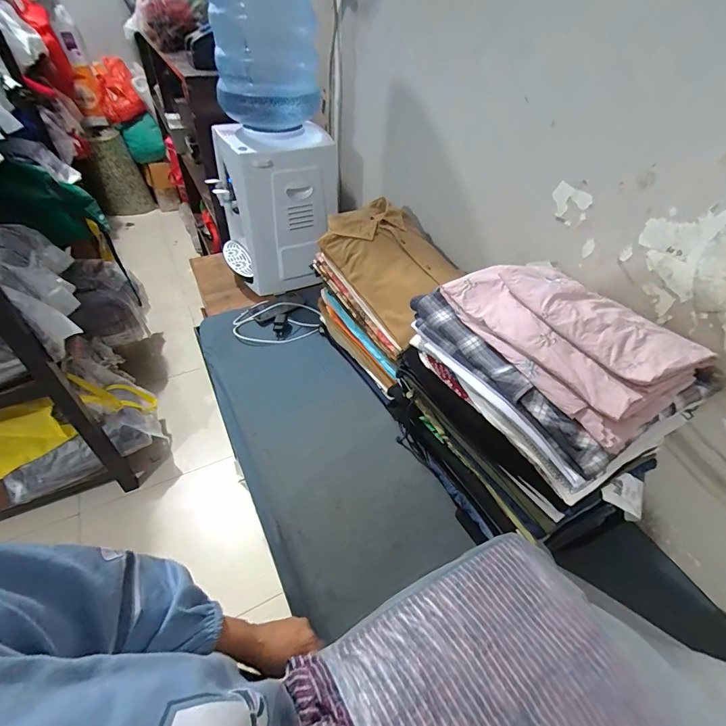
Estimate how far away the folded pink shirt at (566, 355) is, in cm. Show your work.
Endpoints: (453, 279), (633, 439)
Physical span ~ 34.0 cm
Span in pixels = sqrt((633 - 453)**2 + (439 - 279)**2) = 241 px
Focal length ~ 380 px
Distance = focal length * physical span / span in pixels = 380 * 34.0 / 241 = 53.6 cm
